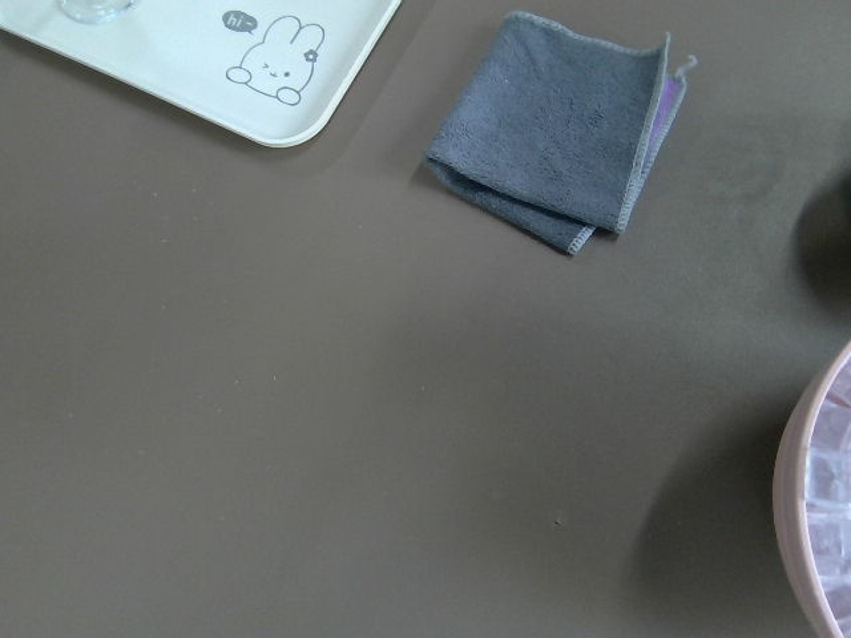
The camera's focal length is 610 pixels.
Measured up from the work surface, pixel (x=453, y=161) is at 2.1 cm.
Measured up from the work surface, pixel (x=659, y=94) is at 1.6 cm.
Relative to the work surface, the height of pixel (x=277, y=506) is 0.0 cm.
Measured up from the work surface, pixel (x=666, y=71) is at 1.5 cm.
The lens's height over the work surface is 34.9 cm.
